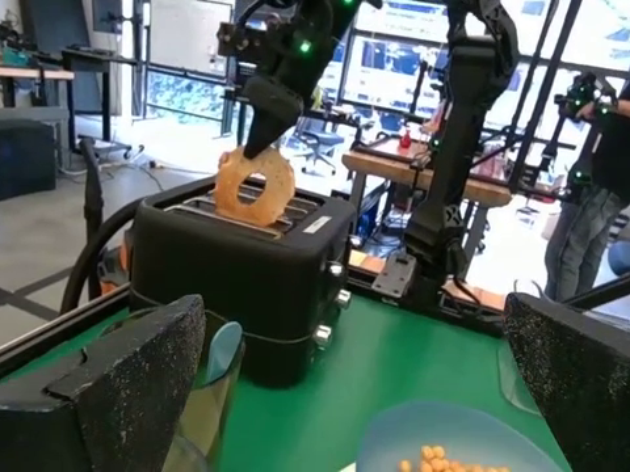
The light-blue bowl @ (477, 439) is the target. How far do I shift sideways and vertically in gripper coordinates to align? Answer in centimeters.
It's 13.6 centimeters right and 24.9 centimeters down.
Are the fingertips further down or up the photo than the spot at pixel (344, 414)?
The fingertips are further up in the photo.
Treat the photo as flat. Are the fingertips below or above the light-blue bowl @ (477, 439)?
The fingertips appear above the light-blue bowl @ (477, 439) in the photo.
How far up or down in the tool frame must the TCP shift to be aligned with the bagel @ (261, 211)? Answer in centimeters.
Shift 8.3 centimeters down.
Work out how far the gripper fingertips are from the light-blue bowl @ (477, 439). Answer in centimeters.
Looks like 35.0 centimeters.
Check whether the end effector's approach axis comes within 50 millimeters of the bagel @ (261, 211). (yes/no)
no
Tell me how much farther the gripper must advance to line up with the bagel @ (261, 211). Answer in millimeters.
The bagel @ (261, 211) is 381 millimeters ahead.
